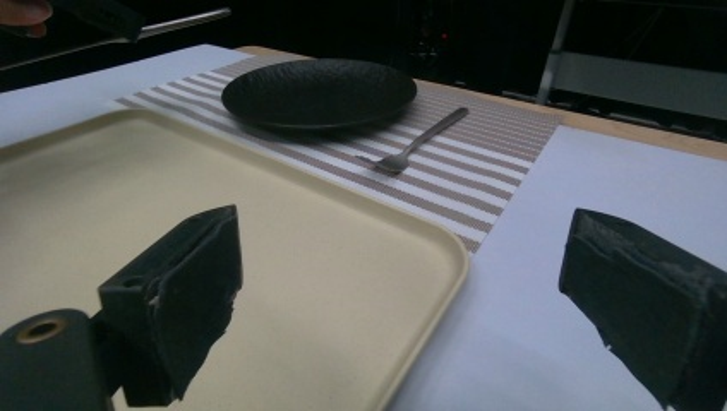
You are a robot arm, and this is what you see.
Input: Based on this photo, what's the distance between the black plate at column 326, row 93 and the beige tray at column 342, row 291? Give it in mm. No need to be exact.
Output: 286mm
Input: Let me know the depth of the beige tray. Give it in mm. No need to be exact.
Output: 206mm
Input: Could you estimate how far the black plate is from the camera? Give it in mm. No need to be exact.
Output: 428mm
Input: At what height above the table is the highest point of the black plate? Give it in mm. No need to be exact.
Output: 21mm
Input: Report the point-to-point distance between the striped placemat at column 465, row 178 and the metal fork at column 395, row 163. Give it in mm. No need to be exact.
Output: 59mm
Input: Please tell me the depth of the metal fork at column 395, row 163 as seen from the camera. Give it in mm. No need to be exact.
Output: 316mm
